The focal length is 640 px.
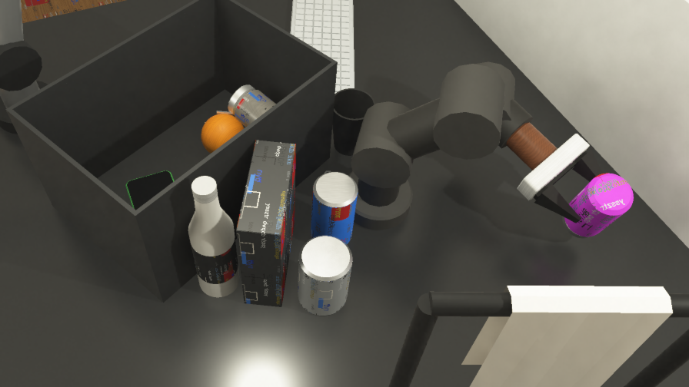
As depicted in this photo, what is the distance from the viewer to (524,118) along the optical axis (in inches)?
38.72

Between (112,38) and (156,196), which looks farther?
(112,38)

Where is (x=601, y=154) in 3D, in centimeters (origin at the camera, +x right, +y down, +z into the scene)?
(47.3, -7.1, 118.1)

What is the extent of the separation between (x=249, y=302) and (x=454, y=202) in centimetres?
38.6

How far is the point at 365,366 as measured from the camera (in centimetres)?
90.3

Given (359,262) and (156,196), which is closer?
(156,196)

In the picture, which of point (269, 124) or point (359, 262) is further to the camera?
point (359, 262)

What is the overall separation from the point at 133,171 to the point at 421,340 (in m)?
0.710

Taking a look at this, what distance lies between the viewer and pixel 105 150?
104.6 cm

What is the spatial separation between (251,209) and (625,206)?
1.693 ft

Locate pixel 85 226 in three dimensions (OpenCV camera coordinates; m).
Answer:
(-0.388, 0.049, 0.963)

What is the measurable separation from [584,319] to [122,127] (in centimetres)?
80.1

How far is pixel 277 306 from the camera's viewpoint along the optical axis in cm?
94.9

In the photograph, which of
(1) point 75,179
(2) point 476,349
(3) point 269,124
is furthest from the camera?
(3) point 269,124

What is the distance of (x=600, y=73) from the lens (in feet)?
3.675

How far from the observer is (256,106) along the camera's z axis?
1.037 meters

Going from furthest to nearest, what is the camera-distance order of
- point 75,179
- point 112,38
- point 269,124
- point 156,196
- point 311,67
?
point 112,38 → point 311,67 → point 269,124 → point 75,179 → point 156,196

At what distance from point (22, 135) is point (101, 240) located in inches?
7.30

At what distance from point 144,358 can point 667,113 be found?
875 millimetres

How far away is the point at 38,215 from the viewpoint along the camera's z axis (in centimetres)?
101.7

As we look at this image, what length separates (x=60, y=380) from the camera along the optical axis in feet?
2.823

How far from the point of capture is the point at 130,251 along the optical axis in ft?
2.896

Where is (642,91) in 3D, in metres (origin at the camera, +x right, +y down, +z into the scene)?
(0.487, -0.166, 1.050)
